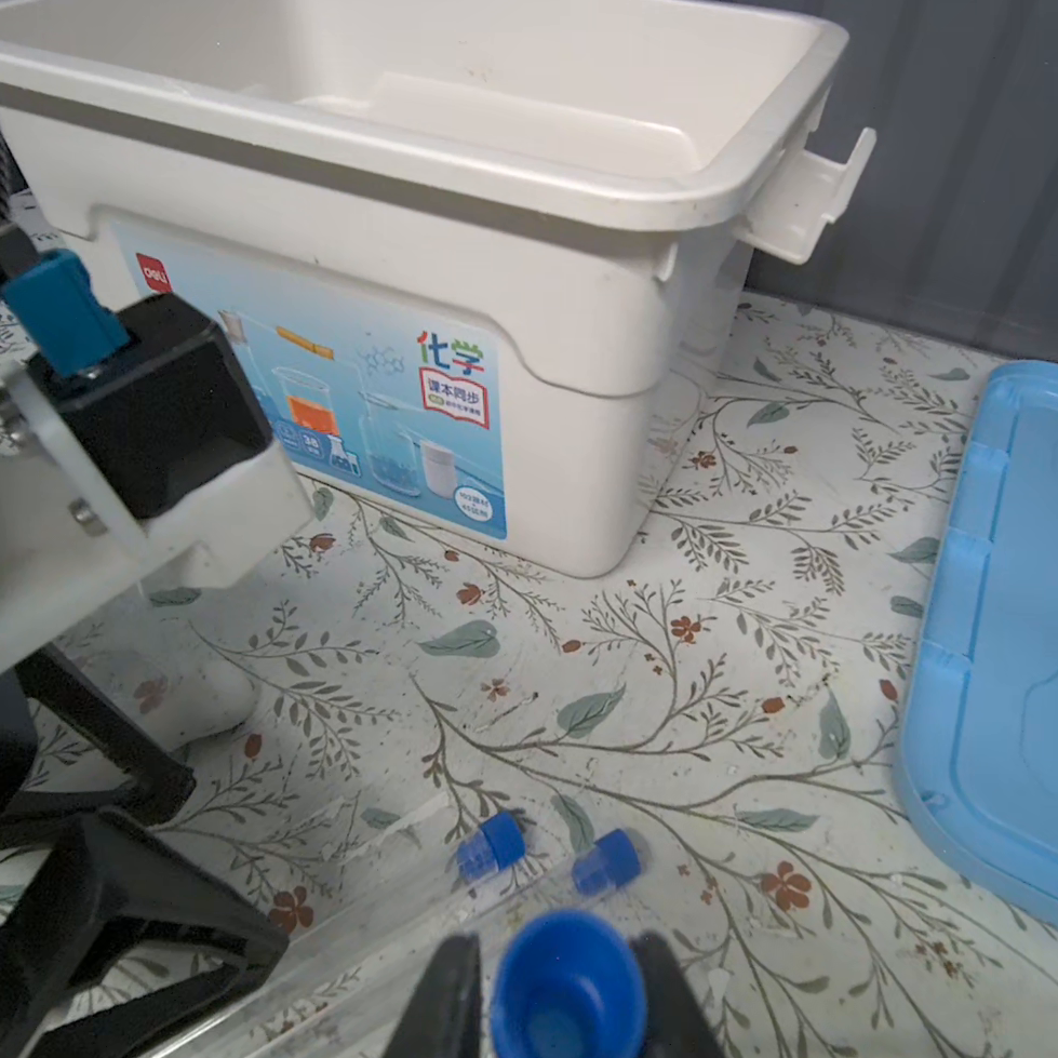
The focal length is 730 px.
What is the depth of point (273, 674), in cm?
29.4
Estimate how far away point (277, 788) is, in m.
0.262
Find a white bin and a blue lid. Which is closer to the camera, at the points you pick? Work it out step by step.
White bin: pixel (460, 178), depth ≈ 20.3 cm
Blue lid: pixel (568, 985), depth ≈ 8.2 cm
Depths: 8.2 < 20.3
Closer to the camera: blue lid
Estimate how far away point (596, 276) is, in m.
0.218
